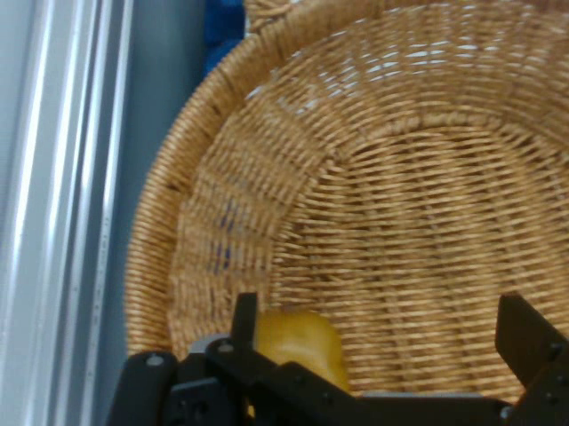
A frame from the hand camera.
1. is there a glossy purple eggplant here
No.
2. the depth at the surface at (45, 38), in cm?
The distance between the lens and the surface at (45, 38) is 43.6 cm.
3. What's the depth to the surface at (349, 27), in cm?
The surface at (349, 27) is at a depth of 25.3 cm.
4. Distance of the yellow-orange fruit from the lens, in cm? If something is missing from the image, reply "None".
The depth at the yellow-orange fruit is 21.9 cm.
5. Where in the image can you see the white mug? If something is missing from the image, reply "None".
None
